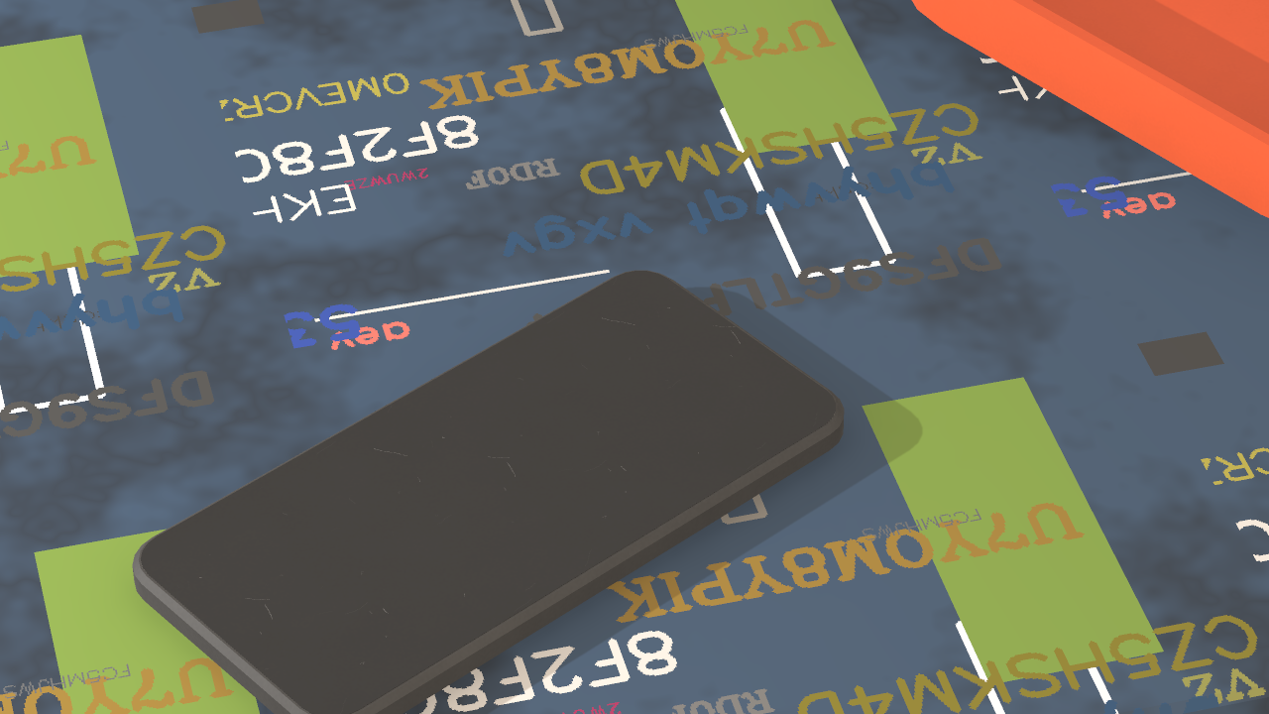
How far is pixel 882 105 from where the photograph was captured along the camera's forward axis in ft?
3.426

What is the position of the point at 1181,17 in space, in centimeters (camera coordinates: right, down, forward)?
(14.6, -9.0, 106.8)

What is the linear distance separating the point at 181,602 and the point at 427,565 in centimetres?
5.5

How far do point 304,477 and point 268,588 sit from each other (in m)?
0.037

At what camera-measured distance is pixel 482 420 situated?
0.938 m

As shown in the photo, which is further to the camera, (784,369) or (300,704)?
(784,369)

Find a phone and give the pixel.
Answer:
(487, 501)

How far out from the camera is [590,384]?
948 mm

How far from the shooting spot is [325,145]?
1033 millimetres

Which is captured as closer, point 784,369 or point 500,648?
point 500,648

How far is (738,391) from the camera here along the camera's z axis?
946 millimetres

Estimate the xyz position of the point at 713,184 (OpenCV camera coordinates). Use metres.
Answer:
(0.020, -0.044, 1.019)

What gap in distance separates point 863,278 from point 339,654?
0.185 meters

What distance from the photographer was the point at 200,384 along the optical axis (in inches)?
37.85

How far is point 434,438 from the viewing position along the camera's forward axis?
3.062 feet

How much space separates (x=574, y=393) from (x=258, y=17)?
18.5cm

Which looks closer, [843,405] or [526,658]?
[526,658]

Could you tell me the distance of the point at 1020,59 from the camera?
3.448ft
